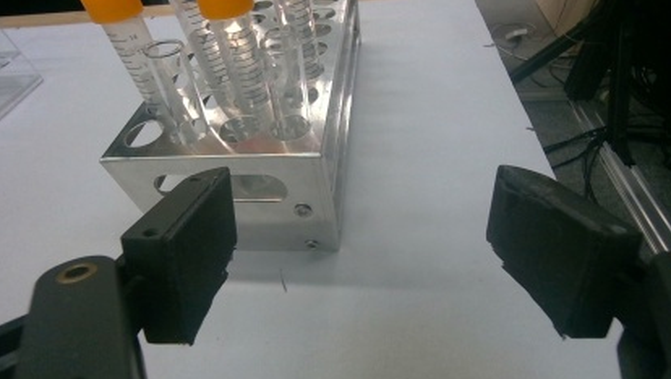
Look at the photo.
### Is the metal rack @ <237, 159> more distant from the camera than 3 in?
yes

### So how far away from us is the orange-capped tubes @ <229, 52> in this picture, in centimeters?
approximately 14.8 cm

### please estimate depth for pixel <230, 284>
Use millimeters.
approximately 191 mm

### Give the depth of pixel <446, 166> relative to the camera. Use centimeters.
approximately 23.5 cm

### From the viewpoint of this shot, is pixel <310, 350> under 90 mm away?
no

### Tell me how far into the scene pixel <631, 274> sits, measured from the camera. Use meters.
approximately 0.068 m

